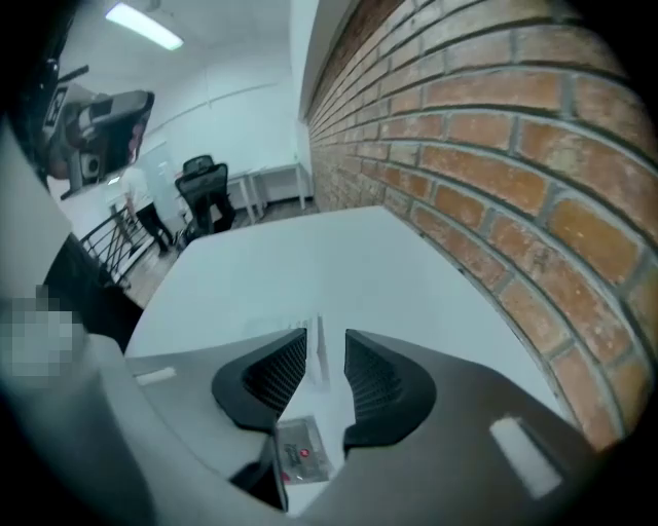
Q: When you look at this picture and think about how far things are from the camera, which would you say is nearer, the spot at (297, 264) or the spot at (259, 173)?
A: the spot at (297, 264)
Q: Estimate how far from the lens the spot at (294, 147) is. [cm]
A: about 217 cm
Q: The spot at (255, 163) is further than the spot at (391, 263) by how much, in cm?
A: about 200 cm
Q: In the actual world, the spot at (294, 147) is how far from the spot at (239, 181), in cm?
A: about 104 cm
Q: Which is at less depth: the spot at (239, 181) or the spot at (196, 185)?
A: the spot at (196, 185)
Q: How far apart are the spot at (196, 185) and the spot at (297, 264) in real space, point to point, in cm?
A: about 145 cm
